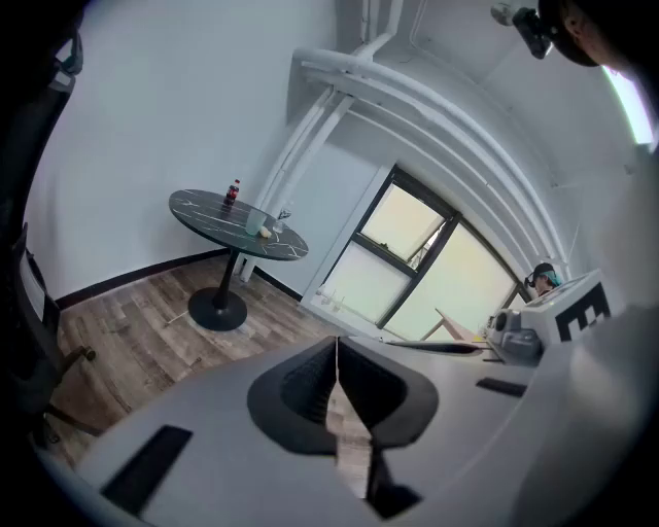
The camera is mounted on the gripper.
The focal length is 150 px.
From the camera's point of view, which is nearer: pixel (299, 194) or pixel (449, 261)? Pixel (299, 194).
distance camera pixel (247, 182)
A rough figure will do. Approx. 4 feet.
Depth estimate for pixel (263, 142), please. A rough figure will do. Approx. 4 feet.
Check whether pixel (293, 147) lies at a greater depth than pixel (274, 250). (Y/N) Y.
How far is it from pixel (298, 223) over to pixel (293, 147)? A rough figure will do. Approx. 2 feet.
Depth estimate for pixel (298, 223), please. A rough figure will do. Approx. 5 feet.
